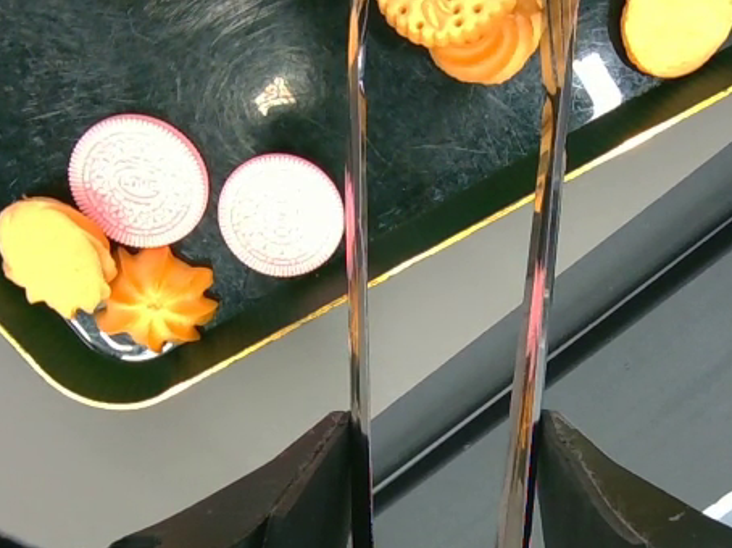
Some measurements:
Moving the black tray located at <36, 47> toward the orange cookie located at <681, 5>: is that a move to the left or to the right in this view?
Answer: right
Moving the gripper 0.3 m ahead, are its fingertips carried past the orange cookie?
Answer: yep
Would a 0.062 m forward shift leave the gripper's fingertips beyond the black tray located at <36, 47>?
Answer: nope
